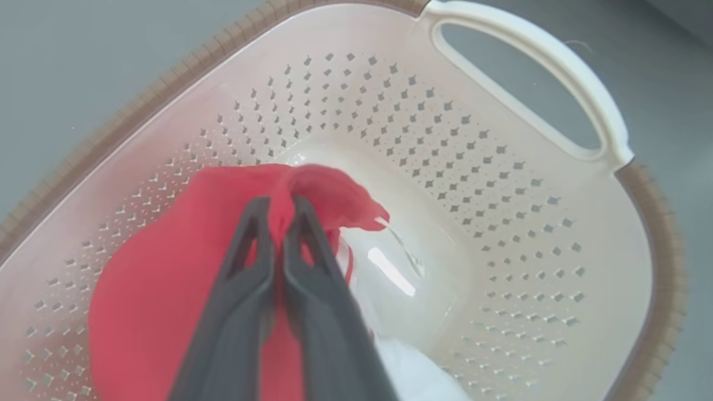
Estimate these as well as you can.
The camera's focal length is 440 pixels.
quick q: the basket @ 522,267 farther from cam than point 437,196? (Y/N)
N

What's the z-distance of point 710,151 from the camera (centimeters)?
about 34.7cm

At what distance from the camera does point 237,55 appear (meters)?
about 0.242m

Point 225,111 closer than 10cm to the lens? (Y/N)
N

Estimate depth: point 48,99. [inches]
about 14.1in

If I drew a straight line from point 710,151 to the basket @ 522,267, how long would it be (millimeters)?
about 193mm

